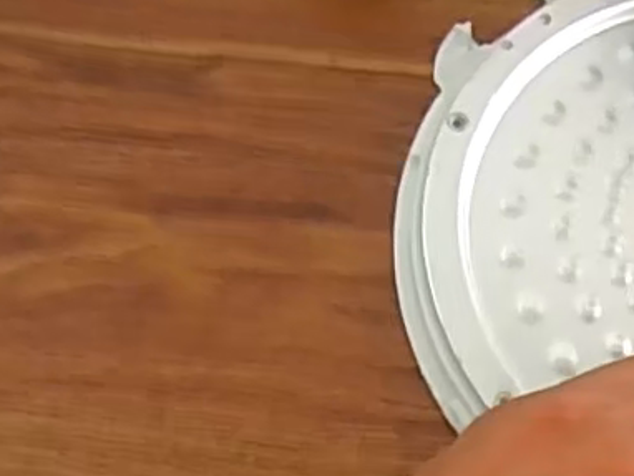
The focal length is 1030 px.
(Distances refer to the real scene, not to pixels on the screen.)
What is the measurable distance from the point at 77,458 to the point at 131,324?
0.04m

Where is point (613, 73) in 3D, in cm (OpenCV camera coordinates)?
(9.5, -5.3, 32.5)

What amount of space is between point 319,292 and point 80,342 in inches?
2.86

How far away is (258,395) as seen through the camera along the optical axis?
0.998 feet

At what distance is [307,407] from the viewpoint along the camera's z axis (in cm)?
30.2

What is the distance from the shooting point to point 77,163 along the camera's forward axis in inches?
13.38

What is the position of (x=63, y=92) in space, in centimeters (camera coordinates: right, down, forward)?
(-8.2, -4.7, 35.1)

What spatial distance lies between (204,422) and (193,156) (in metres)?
0.09

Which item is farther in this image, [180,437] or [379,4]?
[379,4]

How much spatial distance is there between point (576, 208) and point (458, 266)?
4.2cm

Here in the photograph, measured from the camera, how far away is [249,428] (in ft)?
0.98

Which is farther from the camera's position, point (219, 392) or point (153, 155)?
point (153, 155)

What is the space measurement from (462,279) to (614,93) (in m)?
0.08

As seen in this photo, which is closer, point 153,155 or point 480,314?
point 480,314

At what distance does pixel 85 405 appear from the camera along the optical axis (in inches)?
12.10

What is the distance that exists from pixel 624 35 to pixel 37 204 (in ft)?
0.64

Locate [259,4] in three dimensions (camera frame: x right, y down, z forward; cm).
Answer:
(-1.9, -7.9, 35.9)

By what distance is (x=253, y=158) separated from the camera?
1.104 feet

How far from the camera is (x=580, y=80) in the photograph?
324 mm

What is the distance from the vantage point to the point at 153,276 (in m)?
0.32

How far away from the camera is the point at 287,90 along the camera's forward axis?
1.135ft
